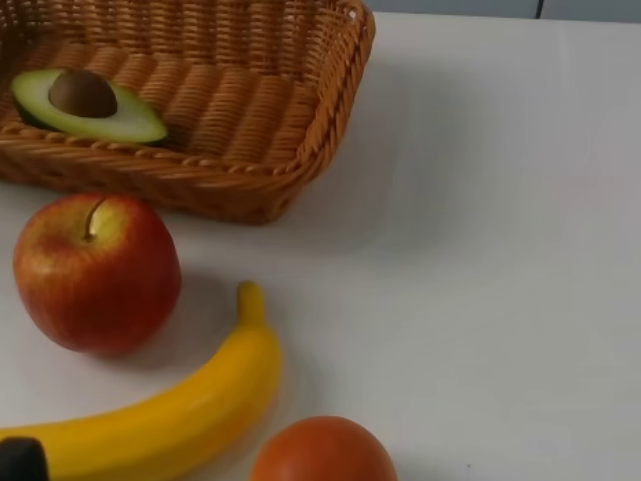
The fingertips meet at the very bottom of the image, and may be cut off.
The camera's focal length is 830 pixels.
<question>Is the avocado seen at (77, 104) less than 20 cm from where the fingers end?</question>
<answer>No</answer>
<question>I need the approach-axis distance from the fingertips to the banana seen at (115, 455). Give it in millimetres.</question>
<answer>203 mm</answer>
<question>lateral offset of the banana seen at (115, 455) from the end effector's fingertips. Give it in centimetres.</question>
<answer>Left 10.4 cm</answer>
